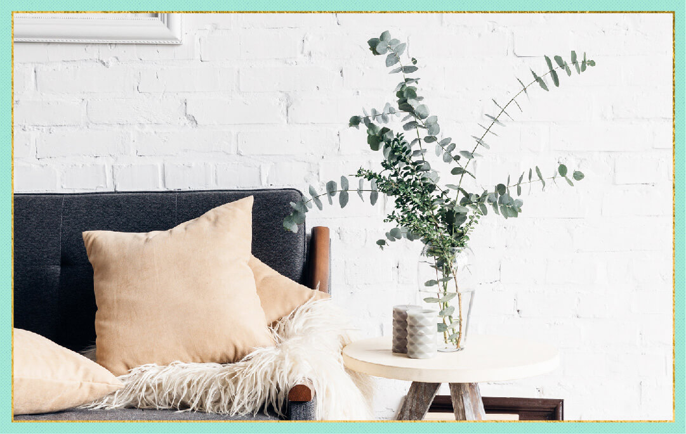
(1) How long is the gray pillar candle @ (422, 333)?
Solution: In the real world, the longest dimension of the gray pillar candle @ (422, 333) is about 0.1 metres.
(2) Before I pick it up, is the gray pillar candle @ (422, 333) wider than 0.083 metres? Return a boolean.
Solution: False
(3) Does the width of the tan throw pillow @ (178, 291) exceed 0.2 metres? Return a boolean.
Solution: True
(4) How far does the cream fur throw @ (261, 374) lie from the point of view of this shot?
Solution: From the lens, the cream fur throw @ (261, 374) is about 1.8 metres away.
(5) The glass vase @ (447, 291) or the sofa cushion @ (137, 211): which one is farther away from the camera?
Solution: Between the glass vase @ (447, 291) and the sofa cushion @ (137, 211), the more distant from the lens is the sofa cushion.
